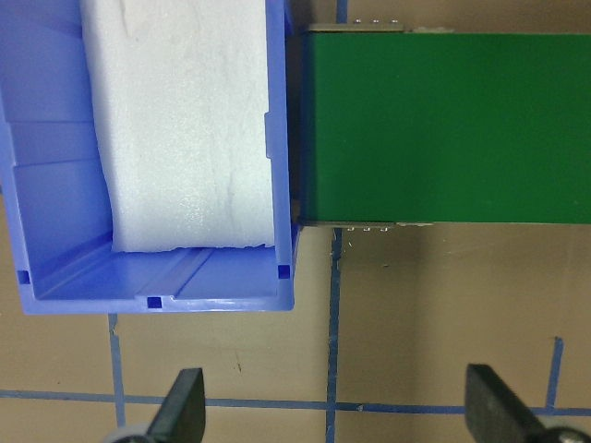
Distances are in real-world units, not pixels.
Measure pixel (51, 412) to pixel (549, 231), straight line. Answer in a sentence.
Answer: The vector from pixel (51, 412) to pixel (549, 231) has a length of 23.0 in.
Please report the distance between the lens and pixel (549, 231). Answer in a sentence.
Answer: The depth of pixel (549, 231) is 16.9 in.
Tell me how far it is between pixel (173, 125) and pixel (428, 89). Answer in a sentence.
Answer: Taking depth into account, pixel (173, 125) and pixel (428, 89) are 8.8 in apart.
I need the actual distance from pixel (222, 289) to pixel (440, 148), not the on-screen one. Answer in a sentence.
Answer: A string stretched from pixel (222, 289) to pixel (440, 148) would measure 8.1 in.
